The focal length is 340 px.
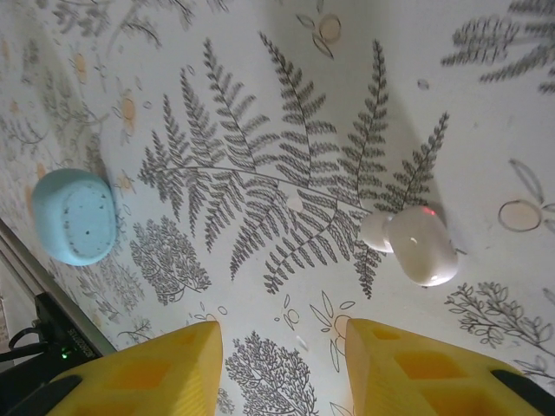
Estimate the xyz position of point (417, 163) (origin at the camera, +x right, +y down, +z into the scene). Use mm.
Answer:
(38, -12, 94)

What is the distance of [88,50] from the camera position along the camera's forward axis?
0.642ft

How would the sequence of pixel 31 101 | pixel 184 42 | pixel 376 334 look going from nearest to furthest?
pixel 376 334, pixel 184 42, pixel 31 101

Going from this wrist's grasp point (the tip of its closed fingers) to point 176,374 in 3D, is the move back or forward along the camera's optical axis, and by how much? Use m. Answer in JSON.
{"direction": "back", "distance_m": 0.029}

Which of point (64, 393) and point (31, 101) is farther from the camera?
point (31, 101)

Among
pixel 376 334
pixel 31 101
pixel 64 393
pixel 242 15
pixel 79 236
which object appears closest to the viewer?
pixel 64 393

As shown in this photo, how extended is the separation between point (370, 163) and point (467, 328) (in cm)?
5.5

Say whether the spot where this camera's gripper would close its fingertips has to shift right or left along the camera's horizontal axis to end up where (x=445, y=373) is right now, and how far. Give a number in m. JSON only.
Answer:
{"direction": "right", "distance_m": 0.033}

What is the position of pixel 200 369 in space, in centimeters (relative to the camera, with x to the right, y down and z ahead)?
(-1.7, 3.5, 7.2)

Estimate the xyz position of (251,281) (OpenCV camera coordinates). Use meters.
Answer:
(-0.012, 0.032, 0.149)

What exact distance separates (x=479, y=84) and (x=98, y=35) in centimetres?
19.3

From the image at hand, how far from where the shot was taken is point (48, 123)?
10.16 inches

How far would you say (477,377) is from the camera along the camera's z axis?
61mm

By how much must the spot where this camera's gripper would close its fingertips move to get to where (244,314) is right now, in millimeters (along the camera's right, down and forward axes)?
(-17, 14, 64)

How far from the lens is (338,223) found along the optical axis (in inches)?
4.52

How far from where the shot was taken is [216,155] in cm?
14.6

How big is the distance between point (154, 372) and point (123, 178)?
0.156 metres

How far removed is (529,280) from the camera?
83mm

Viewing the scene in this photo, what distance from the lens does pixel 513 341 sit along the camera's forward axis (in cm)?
8.9

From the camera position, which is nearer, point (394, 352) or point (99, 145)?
point (394, 352)

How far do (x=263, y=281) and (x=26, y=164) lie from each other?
29.5 cm

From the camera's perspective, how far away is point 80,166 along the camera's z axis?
23.8 centimetres

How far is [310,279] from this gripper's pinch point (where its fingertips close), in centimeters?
3.7

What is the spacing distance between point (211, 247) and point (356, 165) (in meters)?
0.086

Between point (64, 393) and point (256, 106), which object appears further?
point (256, 106)

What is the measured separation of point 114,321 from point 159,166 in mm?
153

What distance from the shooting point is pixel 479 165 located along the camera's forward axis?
0.279 ft
